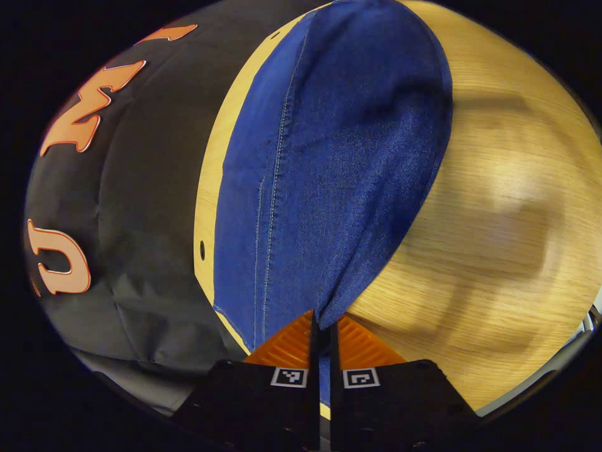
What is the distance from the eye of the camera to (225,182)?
36.5 centimetres

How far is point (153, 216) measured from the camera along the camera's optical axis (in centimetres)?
60.9

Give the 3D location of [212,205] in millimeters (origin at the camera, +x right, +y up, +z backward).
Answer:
(-228, 60, -481)

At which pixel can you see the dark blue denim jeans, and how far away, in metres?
(324, 162), 0.177 metres

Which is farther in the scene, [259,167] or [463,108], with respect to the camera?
[259,167]

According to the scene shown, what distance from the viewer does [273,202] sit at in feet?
0.763

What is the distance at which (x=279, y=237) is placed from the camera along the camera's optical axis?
22.3cm

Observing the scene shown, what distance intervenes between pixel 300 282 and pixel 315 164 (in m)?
0.134

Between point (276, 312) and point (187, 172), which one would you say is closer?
point (276, 312)

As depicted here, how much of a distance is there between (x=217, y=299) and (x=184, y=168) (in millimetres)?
561

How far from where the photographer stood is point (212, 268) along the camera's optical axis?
0.472 meters

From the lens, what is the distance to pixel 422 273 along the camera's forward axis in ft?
0.359

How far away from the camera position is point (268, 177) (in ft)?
0.788

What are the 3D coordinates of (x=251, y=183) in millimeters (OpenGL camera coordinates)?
(-71, 68, -275)

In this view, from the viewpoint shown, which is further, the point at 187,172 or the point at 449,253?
the point at 187,172

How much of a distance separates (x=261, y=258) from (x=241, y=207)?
10.1 centimetres

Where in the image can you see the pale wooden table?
(505, 206)

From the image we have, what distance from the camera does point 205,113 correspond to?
0.616 metres

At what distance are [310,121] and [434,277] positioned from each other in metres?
0.203
